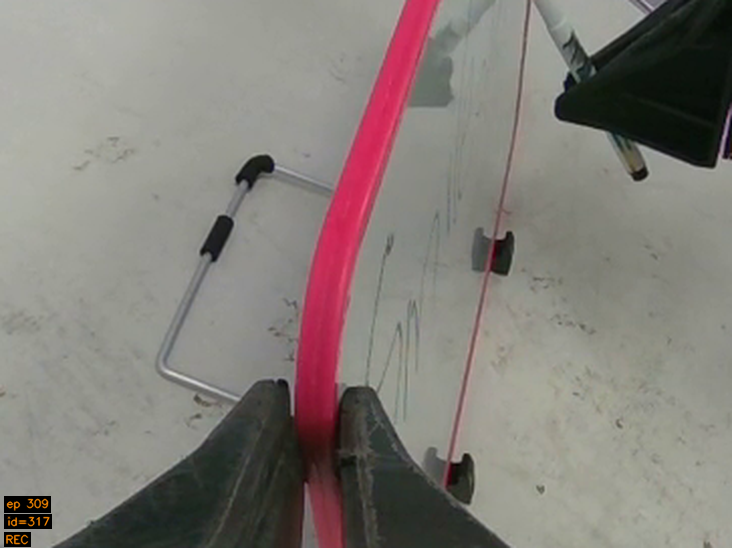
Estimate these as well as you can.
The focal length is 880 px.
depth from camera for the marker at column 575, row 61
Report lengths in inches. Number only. 16.5
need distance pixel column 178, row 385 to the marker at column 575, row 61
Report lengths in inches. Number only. 9.7
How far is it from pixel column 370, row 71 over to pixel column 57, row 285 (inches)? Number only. 10.9
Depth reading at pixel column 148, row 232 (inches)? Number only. 18.3
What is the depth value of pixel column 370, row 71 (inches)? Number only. 23.8
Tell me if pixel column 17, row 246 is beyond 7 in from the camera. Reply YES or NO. YES
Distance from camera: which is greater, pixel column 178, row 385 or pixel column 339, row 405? pixel column 178, row 385
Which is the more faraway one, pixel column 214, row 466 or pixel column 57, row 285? pixel column 57, row 285
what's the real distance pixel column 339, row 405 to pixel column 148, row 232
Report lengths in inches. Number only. 14.1
